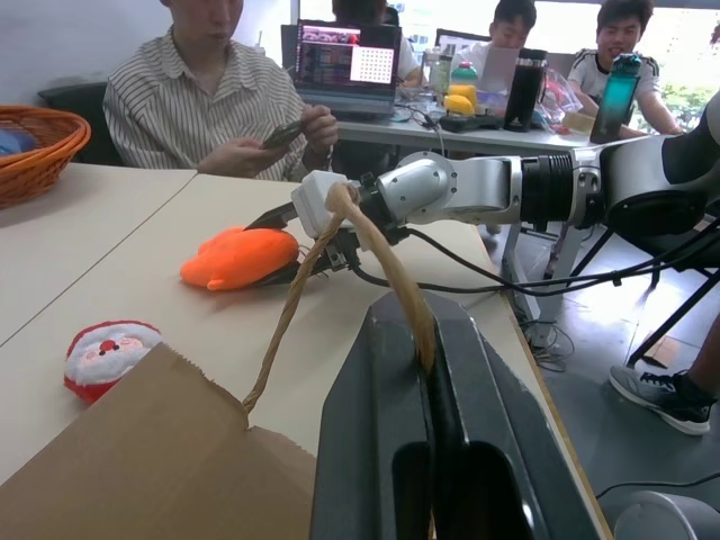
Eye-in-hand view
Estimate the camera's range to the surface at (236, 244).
43.0 cm from the camera.
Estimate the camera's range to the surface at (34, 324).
38.6 cm from the camera.
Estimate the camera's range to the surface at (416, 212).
41.0 cm from the camera.
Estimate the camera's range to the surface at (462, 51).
129.4 cm from the camera.
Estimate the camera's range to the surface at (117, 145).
88.6 cm from the camera.
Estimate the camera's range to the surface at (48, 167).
59.1 cm from the camera.
